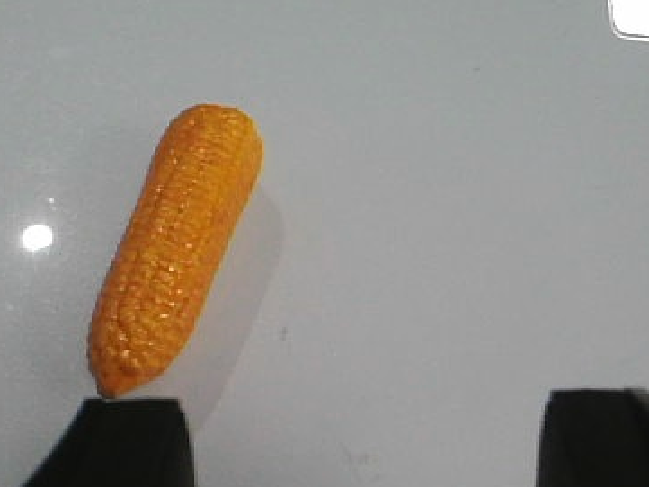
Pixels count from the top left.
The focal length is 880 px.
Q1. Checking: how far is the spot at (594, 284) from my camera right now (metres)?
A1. 0.407 metres.

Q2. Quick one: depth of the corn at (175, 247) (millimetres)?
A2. 348 millimetres.

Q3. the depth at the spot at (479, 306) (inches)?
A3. 15.6 inches.

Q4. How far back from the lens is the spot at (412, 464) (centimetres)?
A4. 35.6 centimetres.

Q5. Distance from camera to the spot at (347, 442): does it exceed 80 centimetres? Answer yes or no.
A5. No.

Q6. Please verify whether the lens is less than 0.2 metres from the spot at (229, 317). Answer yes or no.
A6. No.

